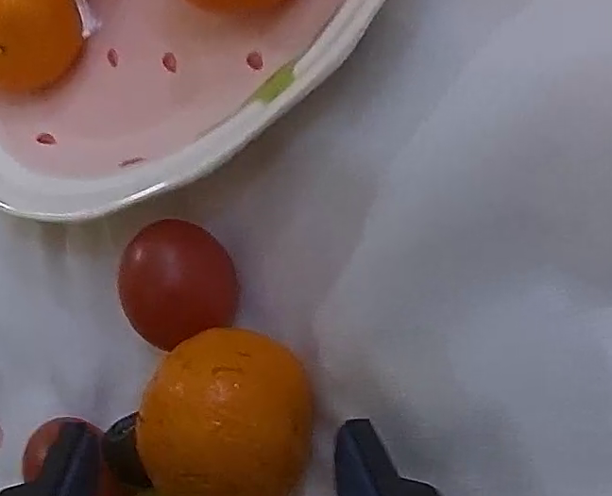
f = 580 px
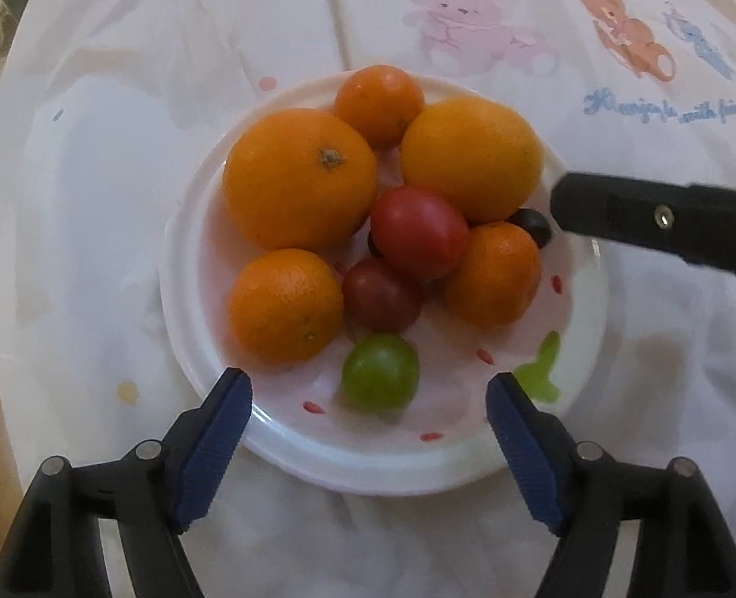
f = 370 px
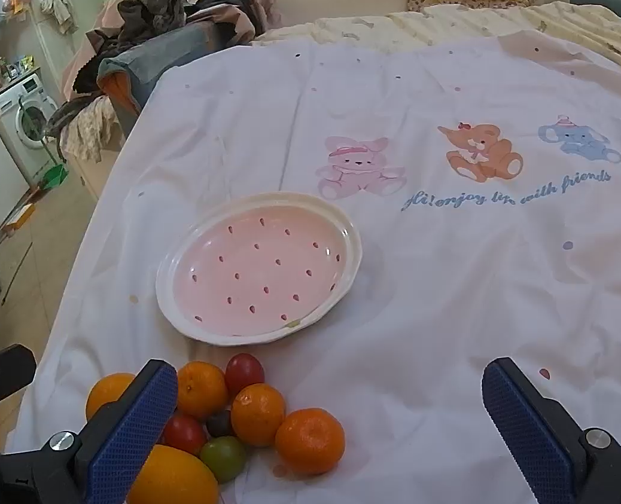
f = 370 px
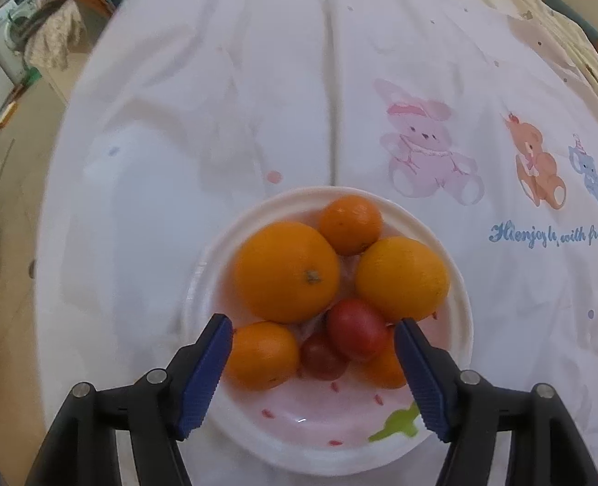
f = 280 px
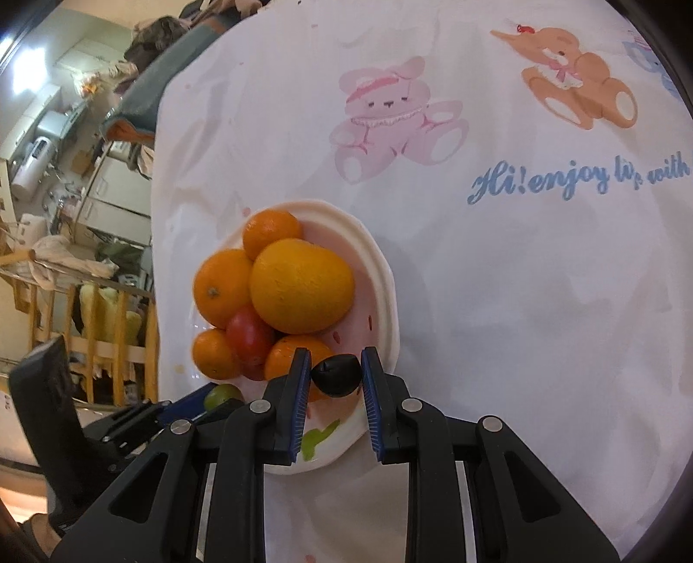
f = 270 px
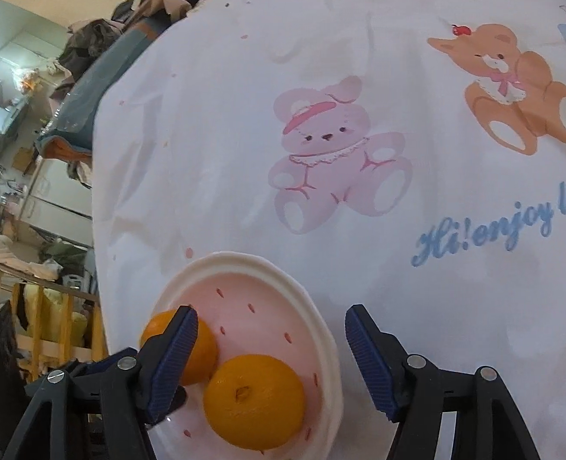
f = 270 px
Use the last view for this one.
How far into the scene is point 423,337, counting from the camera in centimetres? 11.7 cm
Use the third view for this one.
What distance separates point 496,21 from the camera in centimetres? 89.7 cm
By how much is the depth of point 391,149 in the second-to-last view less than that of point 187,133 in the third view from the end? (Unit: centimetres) 5.2 cm
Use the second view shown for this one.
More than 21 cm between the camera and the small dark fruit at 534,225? nope
